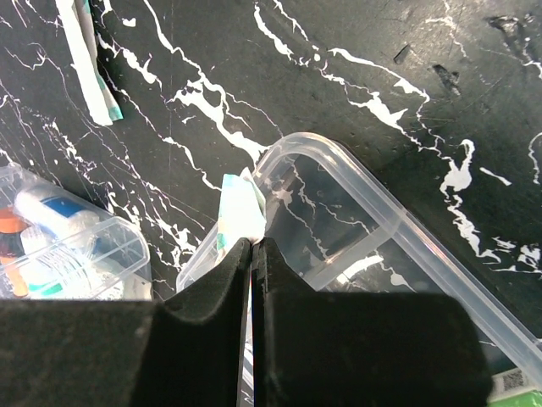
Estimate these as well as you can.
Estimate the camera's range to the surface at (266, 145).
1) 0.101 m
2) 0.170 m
2) 0.170 m
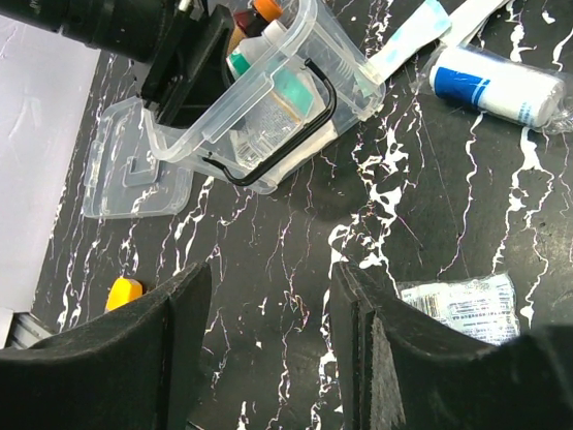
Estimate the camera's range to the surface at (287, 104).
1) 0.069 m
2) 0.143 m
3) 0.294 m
3) 0.294 m
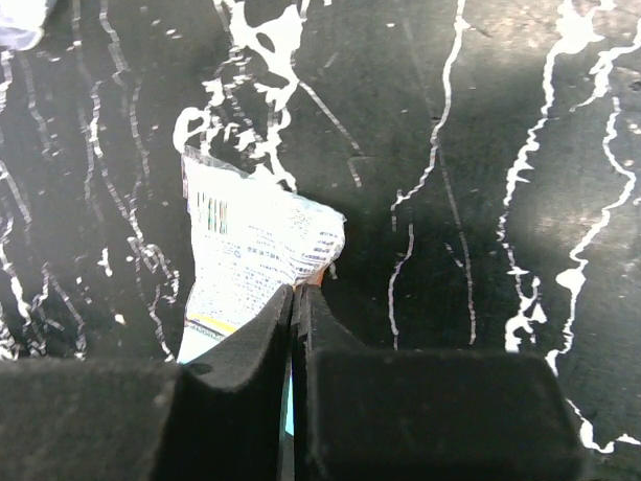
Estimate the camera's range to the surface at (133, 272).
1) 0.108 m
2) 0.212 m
2) 0.212 m
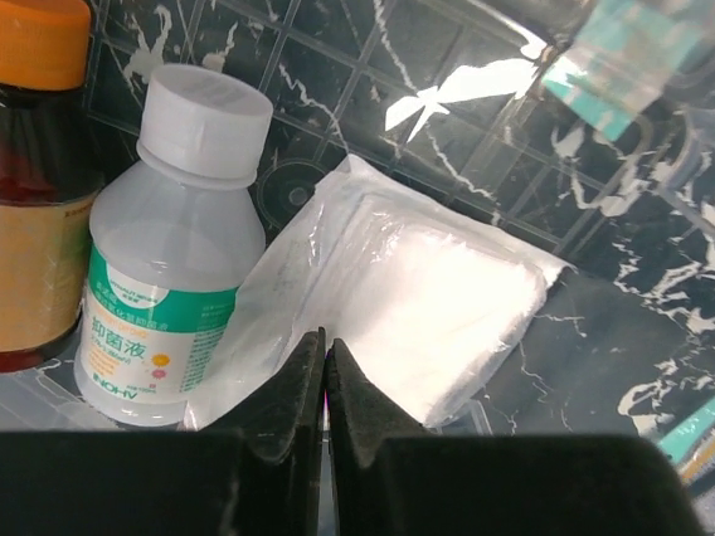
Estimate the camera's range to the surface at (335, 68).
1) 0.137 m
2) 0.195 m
1) 0.137 m
